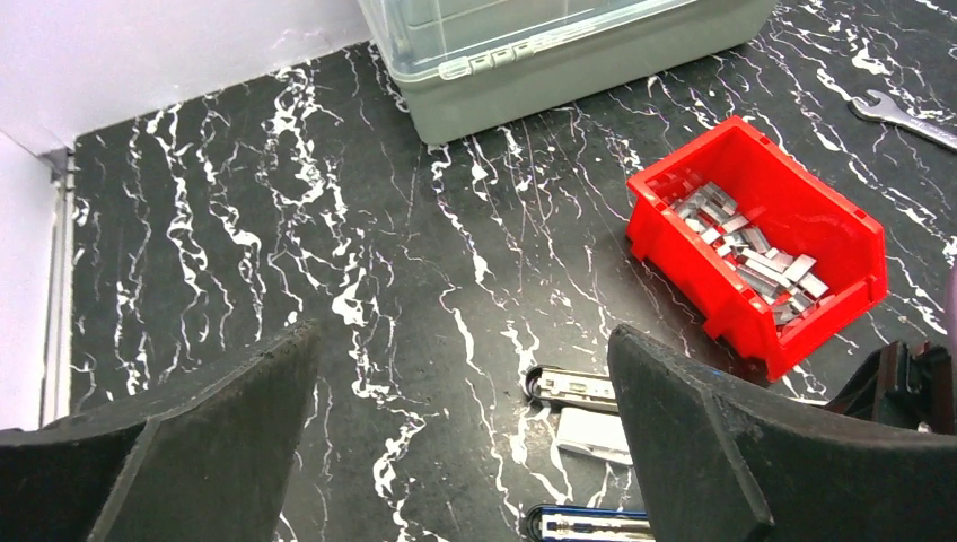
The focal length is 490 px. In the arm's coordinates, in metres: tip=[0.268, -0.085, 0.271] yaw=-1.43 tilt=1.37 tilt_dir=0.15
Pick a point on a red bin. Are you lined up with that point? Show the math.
Red bin: at (811, 223)
Where the gripper would land if it went straight down: (488, 458)
Error right in the picture: about 0.266 m
Error up in the picture: about 0.167 m
Picture right, in the arm's axes = (cos(yaw), sin(yaw)) = (cos(-1.43), sin(-1.43)) = (0.140, -0.990)
Picture up, in the arm's axes = (-sin(yaw), cos(yaw)) = (0.990, 0.140)
Move = error right * picture right + error up * picture up = 0.266 * (0.140, -0.990) + 0.167 * (0.990, 0.140) = (0.203, -0.240) m
Target = tip + move = (0.268, -0.085) + (0.203, -0.240) = (0.471, -0.325) m
Distance to move = sqrt(0.203^2 + (-0.240)^2) = 0.314 m
Lined up (within 0.02 m)? 0.314 >= 0.02, so no
